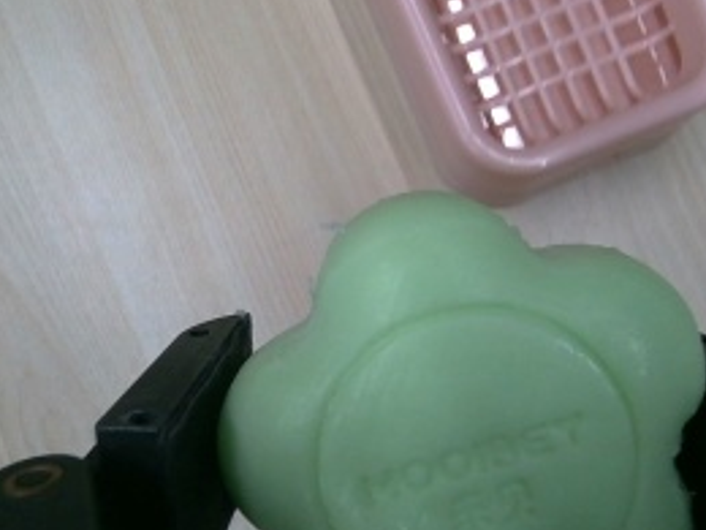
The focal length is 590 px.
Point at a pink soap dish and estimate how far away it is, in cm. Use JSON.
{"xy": [558, 72], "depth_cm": 17.6}
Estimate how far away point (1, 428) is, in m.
0.18
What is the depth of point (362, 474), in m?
0.07
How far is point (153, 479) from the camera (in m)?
0.07
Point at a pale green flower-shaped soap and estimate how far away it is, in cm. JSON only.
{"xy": [452, 425], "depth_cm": 6.6}
